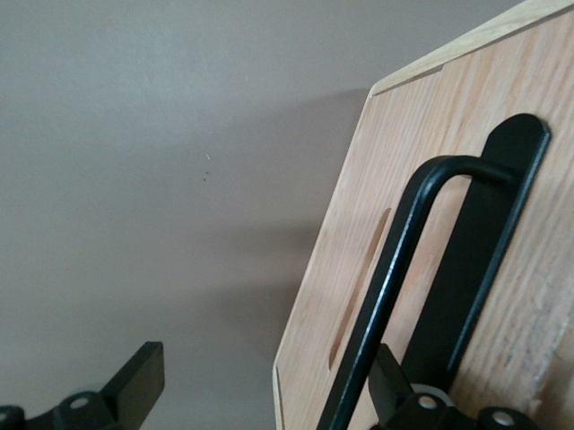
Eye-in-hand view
**How far left or right of the fingertips is the top drawer located at (548, 270)? Answer in a sentence.**
It comes to 8.7cm right.

**What's the distance to the top drawer located at (548, 270) from the camera position? Tell me briefly.**
Close to 10.0cm.

**Seen from my wrist camera, is the top drawer located at (548, 270) above or below my line, and how far? Answer in a sentence.**
I'd say 4.8cm up.

